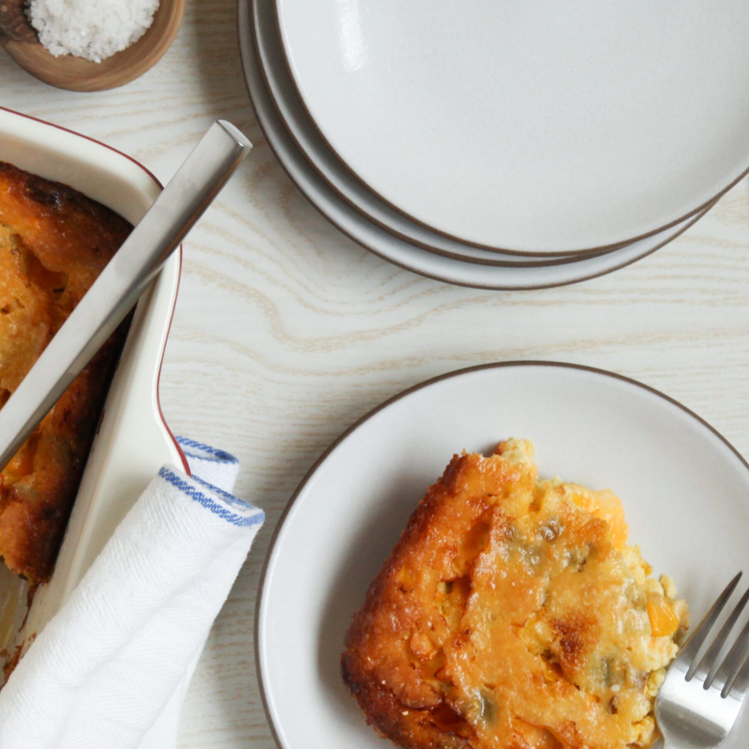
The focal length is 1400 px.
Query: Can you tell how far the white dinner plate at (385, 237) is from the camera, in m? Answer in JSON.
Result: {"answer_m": 0.485}
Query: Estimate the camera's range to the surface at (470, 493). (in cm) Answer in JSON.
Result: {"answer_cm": 47.6}
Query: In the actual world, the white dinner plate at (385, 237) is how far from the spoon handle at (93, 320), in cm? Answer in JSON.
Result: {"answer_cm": 12.3}
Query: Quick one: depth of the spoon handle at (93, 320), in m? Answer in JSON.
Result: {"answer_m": 0.415}
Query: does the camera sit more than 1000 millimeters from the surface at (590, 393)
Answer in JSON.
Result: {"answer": false}
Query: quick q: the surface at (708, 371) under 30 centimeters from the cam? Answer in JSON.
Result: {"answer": false}
